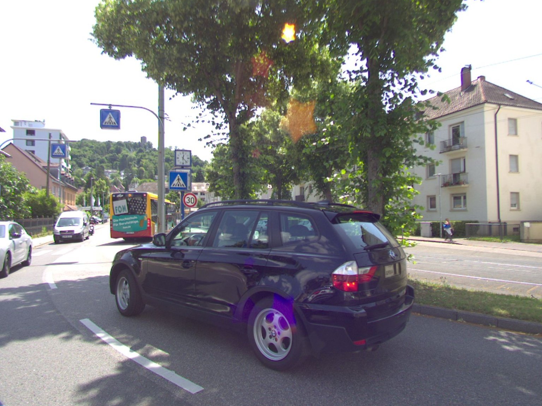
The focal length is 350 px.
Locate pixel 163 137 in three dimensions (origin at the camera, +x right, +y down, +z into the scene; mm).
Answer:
(-4854, -2876, 15518)

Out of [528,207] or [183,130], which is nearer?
[183,130]

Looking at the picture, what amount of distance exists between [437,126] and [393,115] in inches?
35.5

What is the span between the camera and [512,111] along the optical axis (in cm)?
2956

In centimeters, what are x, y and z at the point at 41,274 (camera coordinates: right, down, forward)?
(-621, 189, 915)

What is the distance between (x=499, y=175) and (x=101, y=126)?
94.0 ft

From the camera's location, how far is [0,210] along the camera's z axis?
835 inches

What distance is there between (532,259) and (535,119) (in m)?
21.6

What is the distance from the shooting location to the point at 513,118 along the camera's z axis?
29484 mm

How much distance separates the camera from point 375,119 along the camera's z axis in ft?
25.8

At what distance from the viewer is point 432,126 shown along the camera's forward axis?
7.11m

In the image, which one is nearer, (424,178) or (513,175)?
(424,178)

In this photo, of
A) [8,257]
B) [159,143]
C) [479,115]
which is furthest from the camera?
[479,115]

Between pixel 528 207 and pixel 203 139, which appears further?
pixel 528 207

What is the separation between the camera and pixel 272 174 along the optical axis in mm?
11553

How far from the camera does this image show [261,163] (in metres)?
11.4

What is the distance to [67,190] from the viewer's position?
65.0 meters

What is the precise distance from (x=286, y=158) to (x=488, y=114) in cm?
1589

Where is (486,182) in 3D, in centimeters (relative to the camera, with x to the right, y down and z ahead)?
(1646, -150, 2813)

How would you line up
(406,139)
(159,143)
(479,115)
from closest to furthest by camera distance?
(406,139) < (159,143) < (479,115)

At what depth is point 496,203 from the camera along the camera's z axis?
28392 mm

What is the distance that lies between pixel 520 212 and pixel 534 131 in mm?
6771

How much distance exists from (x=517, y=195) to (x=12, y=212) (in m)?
37.2
